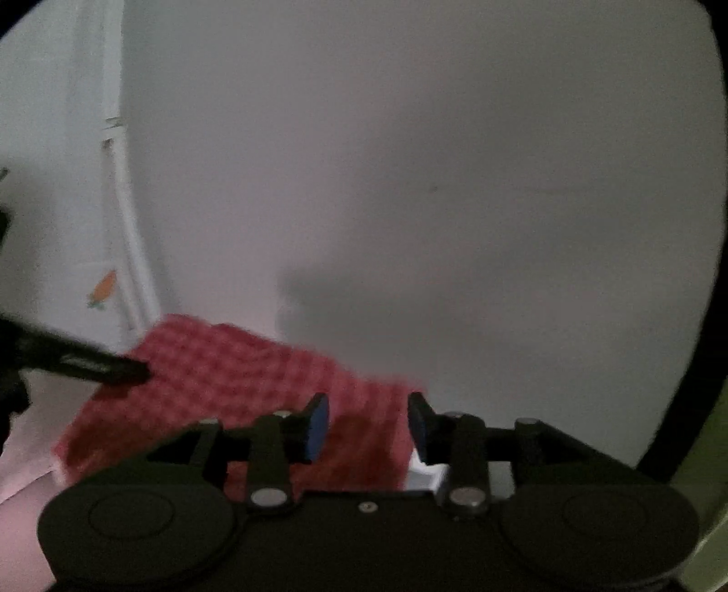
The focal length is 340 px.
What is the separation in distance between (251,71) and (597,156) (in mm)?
293

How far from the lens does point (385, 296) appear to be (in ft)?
0.878

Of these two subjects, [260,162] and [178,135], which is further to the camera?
[178,135]

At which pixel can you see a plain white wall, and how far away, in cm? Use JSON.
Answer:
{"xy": [410, 160], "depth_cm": 20.8}

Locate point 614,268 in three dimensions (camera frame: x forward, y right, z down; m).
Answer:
(0.160, 0.141, -0.027)

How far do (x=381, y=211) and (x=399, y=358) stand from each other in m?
0.123

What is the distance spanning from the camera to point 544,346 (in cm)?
20.9

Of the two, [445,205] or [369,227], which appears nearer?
[445,205]

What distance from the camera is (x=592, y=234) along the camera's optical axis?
0.527 ft

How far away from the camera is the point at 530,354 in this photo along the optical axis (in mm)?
218

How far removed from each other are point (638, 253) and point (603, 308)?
0.042 meters

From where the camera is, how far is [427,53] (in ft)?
0.538

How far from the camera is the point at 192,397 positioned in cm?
21.7

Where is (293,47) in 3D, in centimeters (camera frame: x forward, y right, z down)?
(20.9, -6.6, -22.1)

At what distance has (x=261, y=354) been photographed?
246 mm

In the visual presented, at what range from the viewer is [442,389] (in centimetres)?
27.4

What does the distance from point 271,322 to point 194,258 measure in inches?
6.43

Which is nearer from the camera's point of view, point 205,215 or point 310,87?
point 310,87
